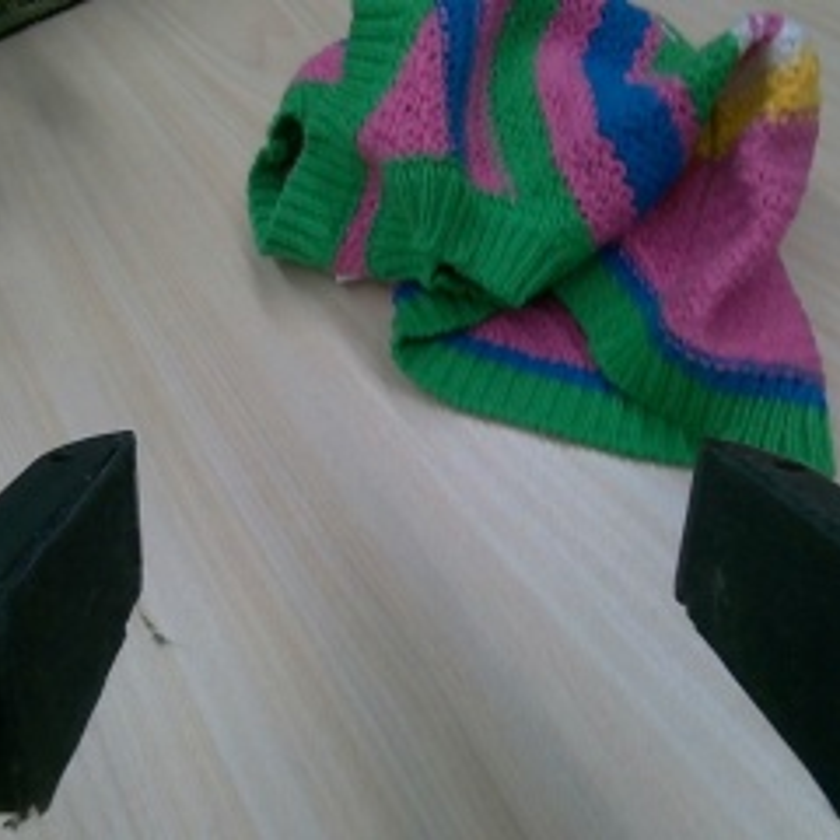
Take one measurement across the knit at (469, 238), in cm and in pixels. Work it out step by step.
Physical span ≈ 13.8 cm
Edge pixels: (257, 238), (782, 238)
Span in the image = 782 − 257 = 525 px
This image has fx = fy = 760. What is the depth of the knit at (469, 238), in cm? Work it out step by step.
Depth = focal length × physical span / span in the image = 760 × 13.8 / 525 = 20.0 cm
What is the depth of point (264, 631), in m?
0.187
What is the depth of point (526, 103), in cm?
20.8
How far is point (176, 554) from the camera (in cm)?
20.2
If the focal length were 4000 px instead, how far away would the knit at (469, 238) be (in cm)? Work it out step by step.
Depth = focal length × physical span / span in the image = 4000 × 13.8 / 525 = 105.1 cm
